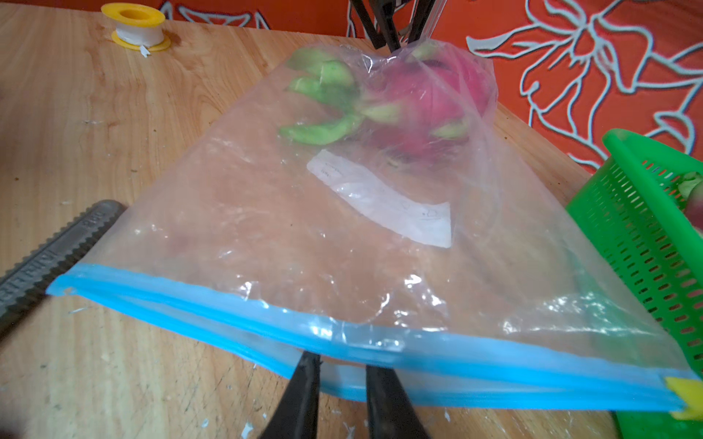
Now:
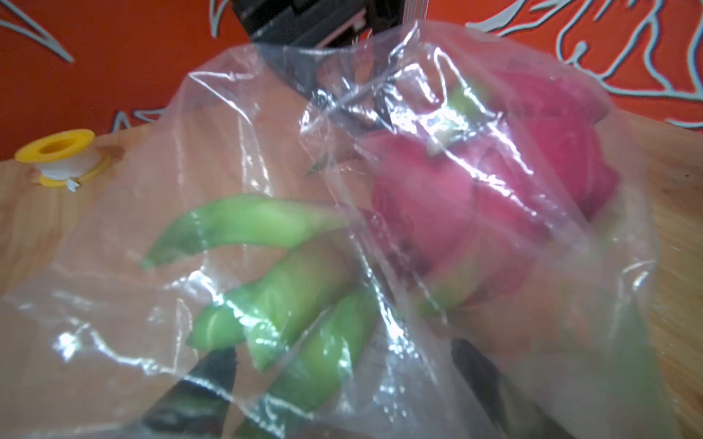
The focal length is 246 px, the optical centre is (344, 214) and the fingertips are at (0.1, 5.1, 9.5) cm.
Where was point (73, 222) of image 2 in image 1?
[153, 80]
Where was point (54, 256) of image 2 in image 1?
[146, 99]
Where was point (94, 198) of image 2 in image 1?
[165, 67]
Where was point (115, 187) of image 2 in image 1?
[181, 66]
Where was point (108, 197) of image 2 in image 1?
[178, 72]
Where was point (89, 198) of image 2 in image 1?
[161, 66]
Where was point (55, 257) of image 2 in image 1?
[147, 99]
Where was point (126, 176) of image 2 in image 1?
[188, 61]
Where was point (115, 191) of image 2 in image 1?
[183, 69]
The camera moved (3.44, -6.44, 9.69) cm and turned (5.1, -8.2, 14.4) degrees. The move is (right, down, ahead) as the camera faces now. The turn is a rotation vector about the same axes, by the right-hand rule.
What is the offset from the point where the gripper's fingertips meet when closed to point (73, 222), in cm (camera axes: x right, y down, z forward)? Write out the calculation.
In image 1: (153, 80)
Lens distortion: small
Without the rotation = (153, 80) rotated by (-5.1, 8.2, -14.4) degrees = (188, 158)
Parallax in x = 188 - 73 = 115 px
Pixels from centre = 188 - 344 = -156 px
Depth = (focal length * move right - pixels from centre * move ahead) / parallax = (246 * 3.44 - (-156) * 9.69) / 115 = (846.24 - (-1511.64)) / 115 = 2357.88 / 115 = 20.5 cm
Right of the camera = (x - centre x) * depth / focal length = (73 - 344) * 20.5 / 246 = -22.6 cm
Down from the camera = (y - centre y) * depth / focal length = (222 - 214) * 20.5 / 246 = 0.7 cm
Offset = (right, down, depth) - fingertips = (-22.6, 0.7, 20.5) - (0.1, 5.1, 9.5) = (-22.7, -4.4, 11.0) cm
Between the fingers? no
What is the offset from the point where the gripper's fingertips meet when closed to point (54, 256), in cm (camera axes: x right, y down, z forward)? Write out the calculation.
In image 1: (146, 99)
Lens distortion: small
Without the rotation = (146, 99) rotated by (-5.1, 8.2, -14.4) degrees = (186, 176)
Parallax in x = 186 - 54 = 132 px
Pixels from centre = 186 - 344 = -158 px
Depth = (focal length * move right - pixels from centre * move ahead) / parallax = (246 * 3.44 - (-158) * 9.69) / 132 = (846.24 - (-1531.02)) / 132 = 2377.26 / 132 = 18.0 cm
Right of the camera = (x - centre x) * depth / focal length = (54 - 344) * 18.0 / 246 = -21.2 cm
Down from the camera = (y - centre y) * depth / focal length = (256 - 214) * 18.0 / 246 = 3.1 cm
Offset = (right, down, depth) - fingertips = (-21.2, 3.1, 18.0) - (0.1, 5.1, 9.5) = (-21.3, -2.0, 8.5) cm
Between the fingers? no
